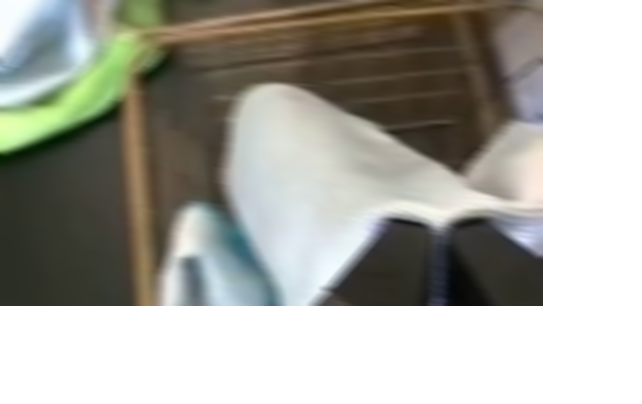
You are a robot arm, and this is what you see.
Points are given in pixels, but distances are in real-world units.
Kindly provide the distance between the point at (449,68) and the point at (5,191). 29.8 cm
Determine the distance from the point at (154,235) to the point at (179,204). 2.4 cm
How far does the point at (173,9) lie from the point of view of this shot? 46.7 cm
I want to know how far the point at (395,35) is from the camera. 47.2 cm
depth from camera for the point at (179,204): 44.3 cm
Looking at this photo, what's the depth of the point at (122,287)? 43.1 cm
